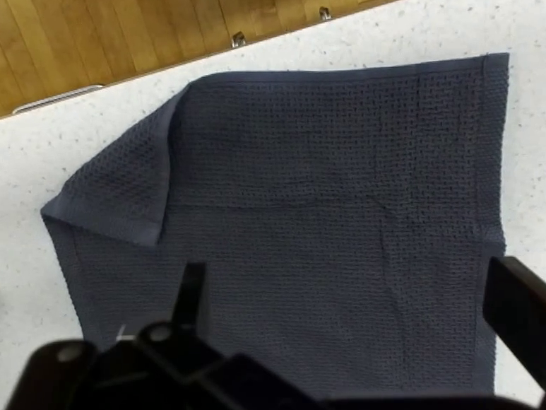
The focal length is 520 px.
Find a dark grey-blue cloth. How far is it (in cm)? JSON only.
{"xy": [306, 179], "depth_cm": 37.8}
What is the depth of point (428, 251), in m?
0.389
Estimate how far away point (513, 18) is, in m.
0.329
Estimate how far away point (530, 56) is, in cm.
33.7
